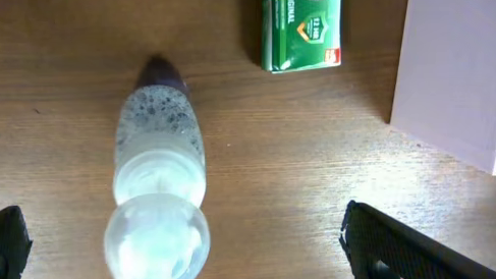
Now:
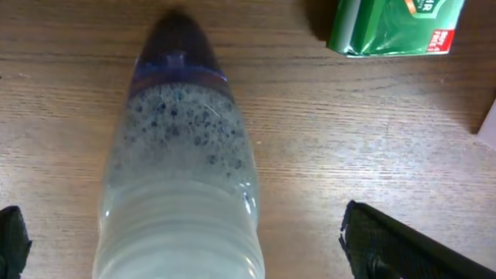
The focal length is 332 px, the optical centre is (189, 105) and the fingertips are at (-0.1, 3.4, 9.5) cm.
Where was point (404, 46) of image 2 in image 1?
[309, 61]
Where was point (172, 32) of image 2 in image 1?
[154, 69]
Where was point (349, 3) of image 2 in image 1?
[266, 38]
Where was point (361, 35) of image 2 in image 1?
[277, 57]
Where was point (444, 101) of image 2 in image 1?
[358, 100]
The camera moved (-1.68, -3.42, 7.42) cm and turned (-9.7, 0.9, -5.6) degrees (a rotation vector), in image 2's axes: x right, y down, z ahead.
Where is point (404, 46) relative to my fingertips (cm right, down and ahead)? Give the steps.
Same point in image 1: (309, 61)
Lens distortion: small
With the camera's turn undone = (309, 61) rotated by (9.7, -0.9, 5.6) degrees = (314, 15)
Disparity in x = 314 - 404 = -90 px
Pixels from centre = 314 - 189 = 125 px
Depth = (focal length * move right - pixels from centre * move ahead) / disparity = (332 * (-1.68) - 125 * 7.42) / (-90) = (-557.76 - 927.5) / (-90) = -1485.26 / (-90) = 16.5 cm
Right of the camera ~ 10.8 cm
Down from the camera ~ -3.0 cm
From the fingertips = (right, down, depth) - fingertips = (10.8, -3.0, 16.5) - (-0.1, 3.4, 9.5) = (10.9, -6.4, 7.0) cm
Would closing now pinch that exact spot? no
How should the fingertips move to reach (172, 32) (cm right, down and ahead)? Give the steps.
Same point in image 1: (154, 69)
Lens distortion: small
With the camera's turn undone = (154, 69) rotated by (9.7, -0.9, 5.6) degrees = (154, 7)
Disparity in y = 7 - 32 = -25 px
Pixels from centre = 7 - 105 = -98 px
Depth = (focal length * move down - pixels from centre * move ahead) / disparity = (332 * (-3.42) - (-98) * 7.42) / (-25) = (-1135.44 - (-727.16)) / (-25) = -408.28 / (-25) = 16.3 cm
Right of the camera = (x - centre x) * depth / focal length = (172 - 189) * 16.3 / 332 = -0.8 cm
Down from the camera = (y - centre y) * depth / focal length = (32 - 105) * 16.3 / 332 = -3.6 cm
From the fingertips = (right, down, depth) - fingertips = (-0.8, -3.6, 16.3) - (-0.1, 3.4, 9.5) = (-0.7, -7.0, 6.8) cm
Would closing now pinch that exact spot? no
